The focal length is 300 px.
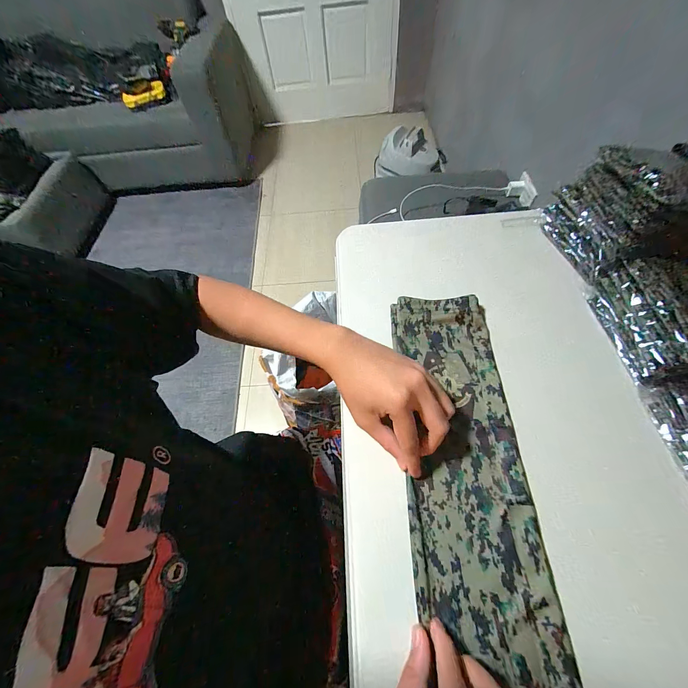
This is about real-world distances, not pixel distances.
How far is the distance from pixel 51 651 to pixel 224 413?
105.7 cm

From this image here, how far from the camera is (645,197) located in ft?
1.08

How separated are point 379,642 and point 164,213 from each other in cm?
205.0

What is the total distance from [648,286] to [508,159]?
3.757 feet

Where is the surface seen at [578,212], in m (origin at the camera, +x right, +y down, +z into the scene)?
(0.303, -0.169, 0.394)

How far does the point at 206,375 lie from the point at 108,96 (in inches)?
59.71

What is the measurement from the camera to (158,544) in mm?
208

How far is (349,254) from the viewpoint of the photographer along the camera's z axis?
0.52m

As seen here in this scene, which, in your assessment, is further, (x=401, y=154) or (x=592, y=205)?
(x=401, y=154)

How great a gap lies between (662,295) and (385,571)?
389 mm

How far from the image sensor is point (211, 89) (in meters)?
1.37

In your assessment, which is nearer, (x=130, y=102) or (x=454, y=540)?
(x=454, y=540)

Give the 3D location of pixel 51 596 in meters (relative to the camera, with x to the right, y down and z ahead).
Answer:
(-0.150, 0.130, 0.157)

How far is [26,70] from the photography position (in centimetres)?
143.7

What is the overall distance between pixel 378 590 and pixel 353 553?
0.125 ft

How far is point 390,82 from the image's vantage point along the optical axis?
2.10 m

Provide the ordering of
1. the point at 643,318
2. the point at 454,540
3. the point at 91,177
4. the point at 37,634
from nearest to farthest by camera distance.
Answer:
the point at 37,634, the point at 454,540, the point at 643,318, the point at 91,177

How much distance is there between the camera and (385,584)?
0.928ft

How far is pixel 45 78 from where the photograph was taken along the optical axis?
144.9 cm

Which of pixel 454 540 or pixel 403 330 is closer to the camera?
pixel 454 540

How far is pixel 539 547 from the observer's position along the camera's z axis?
0.891ft

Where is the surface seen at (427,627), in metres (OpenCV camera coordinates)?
(0.067, 0.227, 0.244)

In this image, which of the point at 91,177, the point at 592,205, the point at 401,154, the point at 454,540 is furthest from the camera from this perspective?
the point at 91,177
